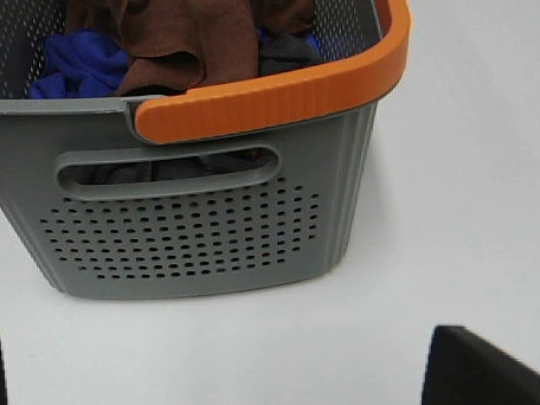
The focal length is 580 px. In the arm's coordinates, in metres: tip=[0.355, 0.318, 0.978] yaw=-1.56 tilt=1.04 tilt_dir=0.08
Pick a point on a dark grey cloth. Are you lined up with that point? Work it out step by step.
Dark grey cloth: pixel (282, 53)
Where the gripper would land, going straight down: below the picture
Error right in the picture ≈ 0.042 m
Error up in the picture ≈ 0.365 m
Picture right, in the arm's axes = (cos(yaw), sin(yaw)) = (cos(-1.56), sin(-1.56)) = (0.011, -1.000)
Picture up, in the arm's axes = (-sin(yaw), cos(yaw)) = (1.000, 0.011)
Move = error right · picture right + error up · picture up = 0.042 · (0.011, -1.000) + 0.365 · (1.000, 0.011) = (0.365, -0.038) m
New position = tip + move = (0.355, 0.318) + (0.365, -0.038) = (0.720, 0.280) m
Distance to move = √(0.365² + (-0.038)²) = 0.367 m
Lined up (within 0.02 m)? 0.367 ≥ 0.02, so no
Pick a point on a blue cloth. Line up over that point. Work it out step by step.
Blue cloth: pixel (81, 64)
Where the gripper would land, going straight down: below the picture
Error right in the picture ≈ -0.123 m
Error up in the picture ≈ 0.345 m
Picture right, in the arm's axes = (cos(yaw), sin(yaw)) = (cos(-1.56), sin(-1.56)) = (0.011, -1.000)
Picture up, in the arm's axes = (-sin(yaw), cos(yaw)) = (1.000, 0.011)
Move = error right · picture right + error up · picture up = -0.123 · (0.011, -1.000) + 0.345 · (1.000, 0.011) = (0.344, 0.127) m
New position = tip + move = (0.355, 0.318) + (0.344, 0.127) = (0.699, 0.445) m
Distance to move = √(0.344² + 0.127²) = 0.367 m
Lined up already (within 0.02 m)? 0.367 ≥ 0.02, so no
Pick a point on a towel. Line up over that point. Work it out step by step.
Towel: pixel (182, 11)
Where the gripper would land, going straight down: below the picture
Error right in the picture ≈ -0.036 m
Error up in the picture ≈ 0.357 m
Picture right, in the arm's axes = (cos(yaw), sin(yaw)) = (cos(-1.56), sin(-1.56)) = (0.011, -1.000)
Picture up, in the arm's axes = (-sin(yaw), cos(yaw)) = (1.000, 0.011)
Move = error right · picture right + error up · picture up = -0.036 · (0.011, -1.000) + 0.357 · (1.000, 0.011) = (0.357, 0.040) m
New position = tip + move = (0.355, 0.318) + (0.357, 0.040) = (0.712, 0.358) m
Distance to move = √(0.357² + 0.040²) = 0.359 m
Lined up already (within 0.02 m)? 0.359 ≥ 0.02, so no
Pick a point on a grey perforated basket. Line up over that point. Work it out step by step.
Grey perforated basket: pixel (194, 236)
Where the gripper would land, going straight down: below the picture
Error right in the picture ≈ -0.026 m
Error up in the picture ≈ 0.165 m
Picture right, in the arm's axes = (cos(yaw), sin(yaw)) = (cos(-1.56), sin(-1.56)) = (0.011, -1.000)
Picture up, in the arm's axes = (-sin(yaw), cos(yaw)) = (1.000, 0.011)
Move = error right · picture right + error up · picture up = -0.026 · (0.011, -1.000) + 0.165 · (1.000, 0.011) = (0.165, 0.028) m
New position = tip + move = (0.355, 0.318) + (0.165, 0.028) = (0.520, 0.346) m
Distance to move = √(0.165² + 0.028²) = 0.167 m
Lined up already (within 0.02 m)? 0.167 ≥ 0.02, so no
